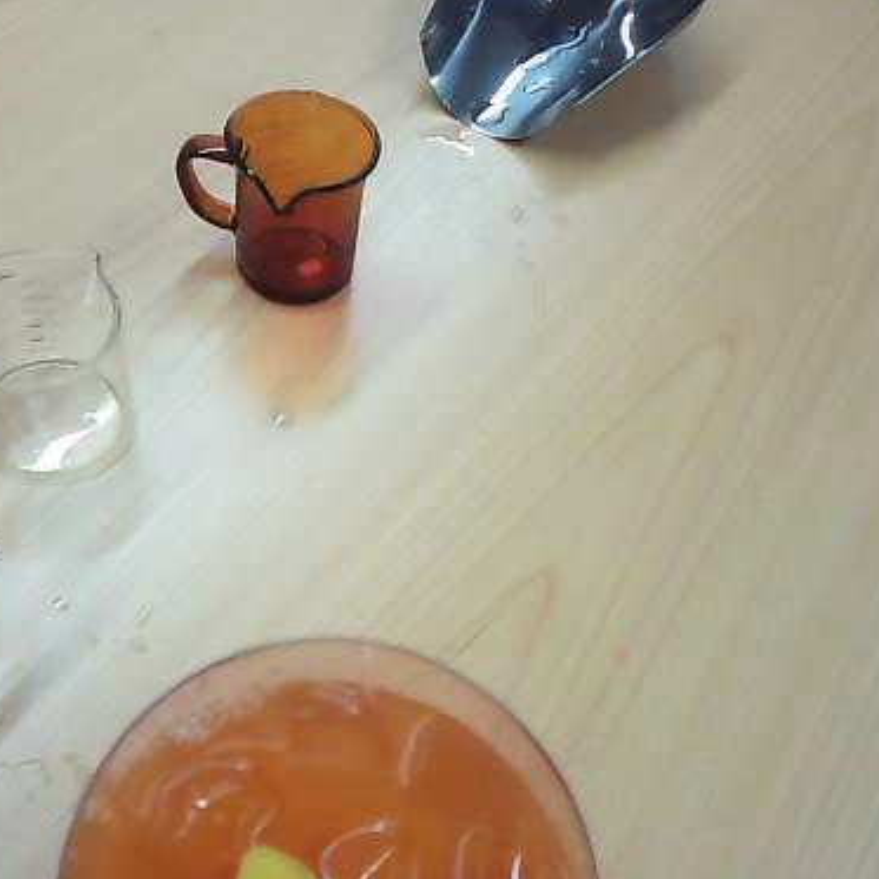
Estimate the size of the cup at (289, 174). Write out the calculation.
Real size ~ 7.0 cm
Edges: (238, 109), (352, 256)
Apparent size = sqrt((352 - 238)**2 + (256 - 109)**2) = 186 px
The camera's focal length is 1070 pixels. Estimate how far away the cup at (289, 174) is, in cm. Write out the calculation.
Distance from the camera = focal length * real size / apparent size = 1070 * 7.0 / 186 = 40.3 cm
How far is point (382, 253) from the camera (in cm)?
46.5
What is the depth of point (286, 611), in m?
0.368
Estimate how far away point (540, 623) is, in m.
0.376
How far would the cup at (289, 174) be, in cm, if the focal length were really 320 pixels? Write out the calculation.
Distance from the camera = focal length * real size / apparent size = 320 * 7.0 / 186 = 12.0 cm
